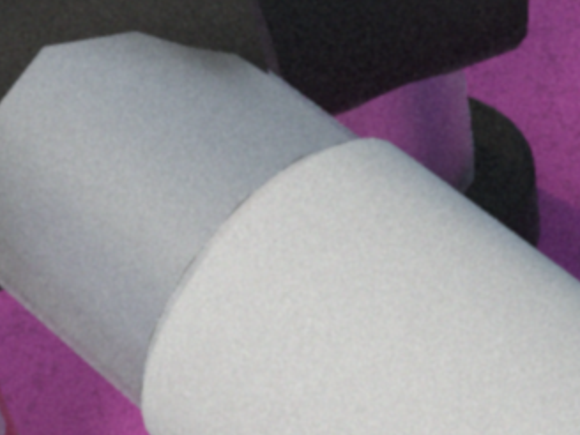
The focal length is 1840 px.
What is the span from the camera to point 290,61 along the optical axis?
0.56 metres

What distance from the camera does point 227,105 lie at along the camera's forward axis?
296mm

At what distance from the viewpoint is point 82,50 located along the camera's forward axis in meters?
0.30

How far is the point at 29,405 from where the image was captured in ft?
2.13

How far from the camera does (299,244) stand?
27.7 centimetres
